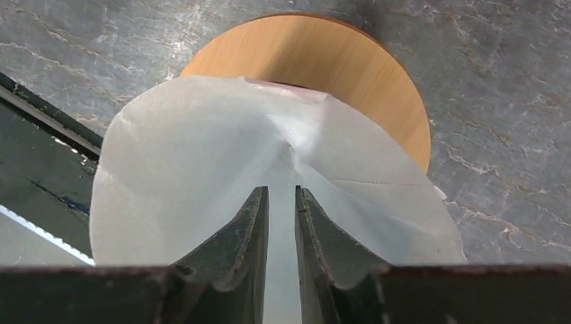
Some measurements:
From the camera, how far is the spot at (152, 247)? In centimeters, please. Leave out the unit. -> 12.5
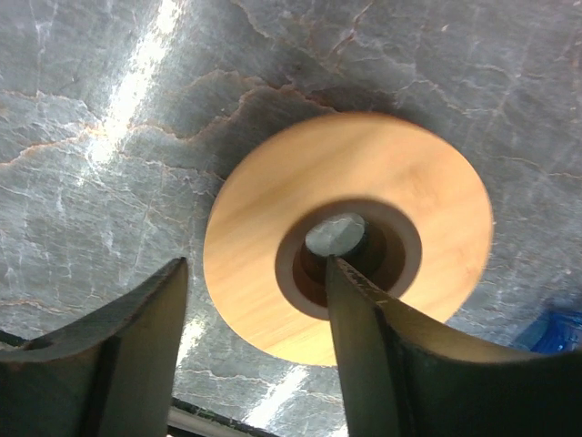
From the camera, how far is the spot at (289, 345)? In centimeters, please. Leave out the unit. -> 18.1
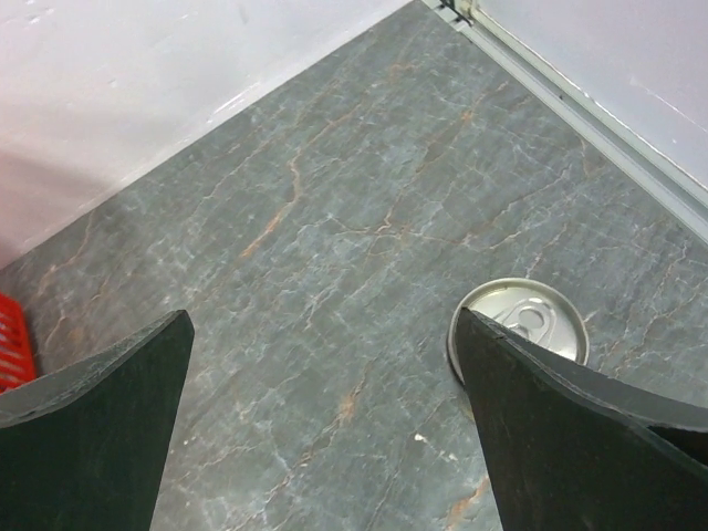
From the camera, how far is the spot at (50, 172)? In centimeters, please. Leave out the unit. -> 46.8
